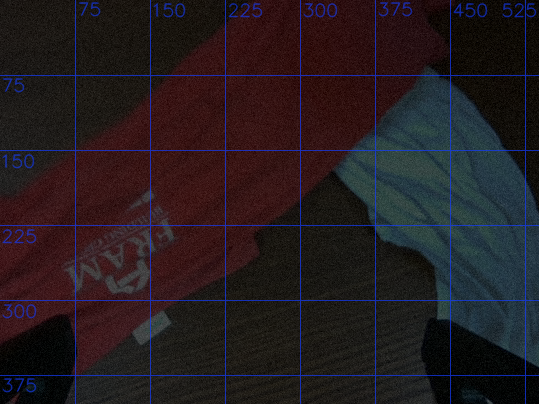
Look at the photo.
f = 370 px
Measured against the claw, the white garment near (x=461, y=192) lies right.
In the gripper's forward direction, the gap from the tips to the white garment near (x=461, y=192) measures 23.9 cm.
